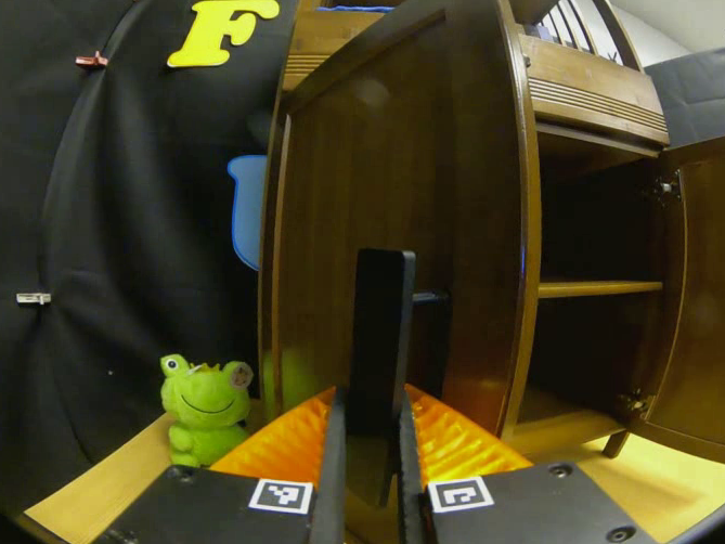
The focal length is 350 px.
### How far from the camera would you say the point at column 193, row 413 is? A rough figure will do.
43 cm.

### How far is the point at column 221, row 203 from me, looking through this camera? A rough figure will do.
75 cm.

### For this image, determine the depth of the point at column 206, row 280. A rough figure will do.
76 cm.

